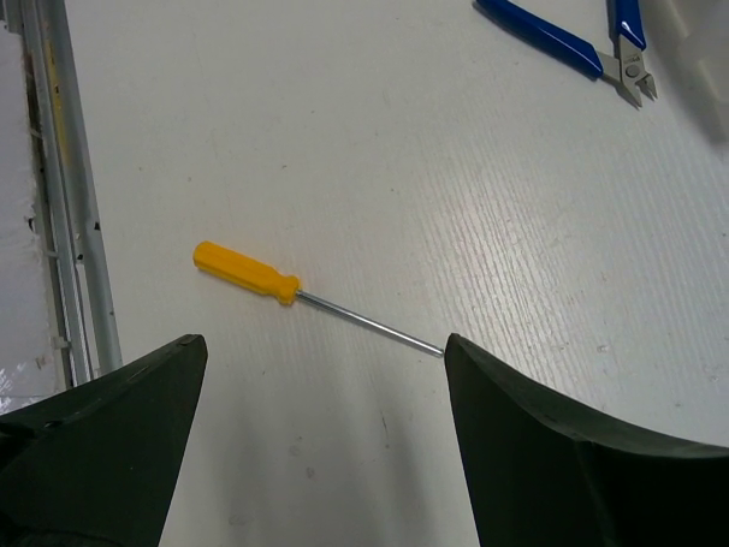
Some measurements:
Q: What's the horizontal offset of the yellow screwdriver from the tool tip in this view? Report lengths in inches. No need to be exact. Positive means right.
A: -3
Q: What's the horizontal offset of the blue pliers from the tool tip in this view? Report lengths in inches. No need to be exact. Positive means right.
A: 7
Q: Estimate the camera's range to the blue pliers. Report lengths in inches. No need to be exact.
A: 11
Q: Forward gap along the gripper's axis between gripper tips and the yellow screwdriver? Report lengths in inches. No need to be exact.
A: 5
